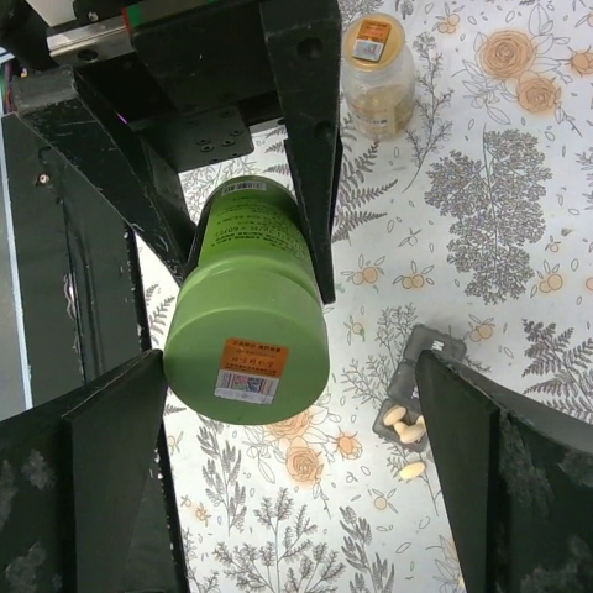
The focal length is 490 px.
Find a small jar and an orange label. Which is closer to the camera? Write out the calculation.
Small jar: at (378, 68), depth ≈ 29.6 cm
Orange label: at (248, 357), depth ≈ 14.0 cm
Comparison: 14.0 < 29.6
Answer: orange label
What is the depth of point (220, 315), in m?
0.132
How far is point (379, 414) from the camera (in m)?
0.360
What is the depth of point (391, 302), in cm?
37.4
